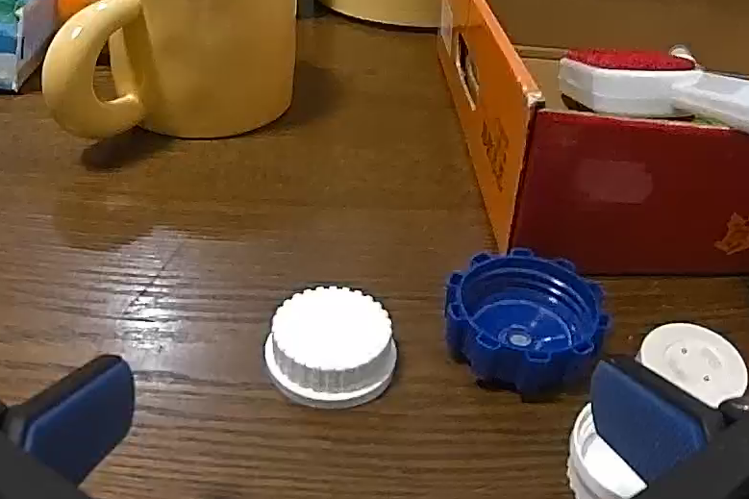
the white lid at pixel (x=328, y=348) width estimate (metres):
0.04
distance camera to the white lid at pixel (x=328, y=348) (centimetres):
21
